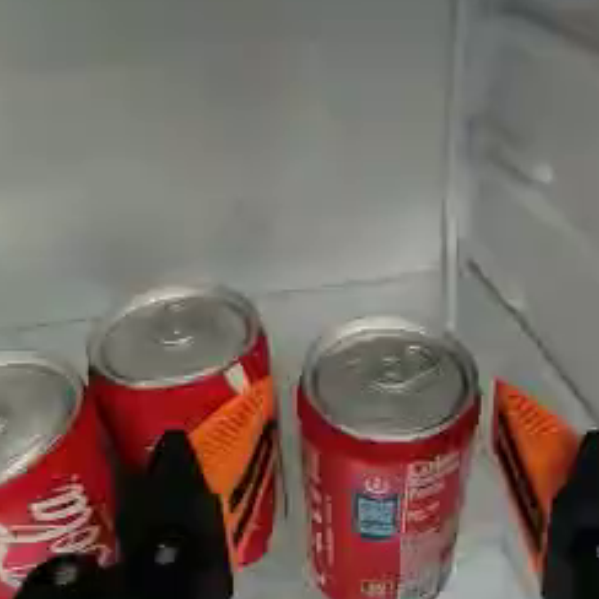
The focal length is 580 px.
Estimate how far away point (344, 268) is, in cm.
42.1
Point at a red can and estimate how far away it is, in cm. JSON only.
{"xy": [391, 389], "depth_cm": 17.6}
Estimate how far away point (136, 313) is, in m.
0.203
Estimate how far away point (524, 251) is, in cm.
35.0
